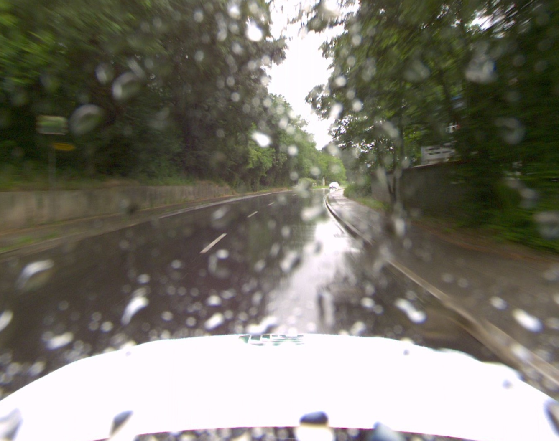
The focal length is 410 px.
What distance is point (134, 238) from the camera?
19.6 metres

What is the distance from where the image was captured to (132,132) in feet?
57.7

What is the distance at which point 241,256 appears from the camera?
8.41 meters

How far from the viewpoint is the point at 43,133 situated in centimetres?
1240

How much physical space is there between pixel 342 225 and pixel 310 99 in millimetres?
4663

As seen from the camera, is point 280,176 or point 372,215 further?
point 280,176

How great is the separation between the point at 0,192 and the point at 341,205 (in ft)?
53.3

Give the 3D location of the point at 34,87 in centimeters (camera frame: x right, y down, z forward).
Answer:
(-737, -392, 1155)

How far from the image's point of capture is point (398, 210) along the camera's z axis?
55.5ft

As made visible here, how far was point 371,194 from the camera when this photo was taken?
95.3ft

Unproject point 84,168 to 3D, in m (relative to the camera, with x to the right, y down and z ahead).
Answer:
(-8.62, -2.30, 17.40)

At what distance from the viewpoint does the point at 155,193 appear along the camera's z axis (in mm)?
22138

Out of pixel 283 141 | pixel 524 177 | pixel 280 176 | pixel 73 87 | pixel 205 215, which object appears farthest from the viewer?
pixel 280 176

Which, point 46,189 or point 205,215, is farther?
point 205,215

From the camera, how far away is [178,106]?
32578 mm

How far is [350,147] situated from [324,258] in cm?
1130

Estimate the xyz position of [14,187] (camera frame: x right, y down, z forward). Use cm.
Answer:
(-752, -93, 1120)

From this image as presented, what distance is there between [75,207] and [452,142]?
1267 centimetres

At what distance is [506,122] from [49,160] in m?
14.8

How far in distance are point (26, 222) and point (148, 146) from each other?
708cm

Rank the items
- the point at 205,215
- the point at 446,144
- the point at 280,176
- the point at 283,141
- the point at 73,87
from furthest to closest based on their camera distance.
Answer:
1. the point at 280,176
2. the point at 283,141
3. the point at 205,215
4. the point at 73,87
5. the point at 446,144

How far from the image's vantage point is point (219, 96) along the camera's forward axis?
86.4ft

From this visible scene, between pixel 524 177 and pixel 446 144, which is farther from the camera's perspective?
pixel 446 144
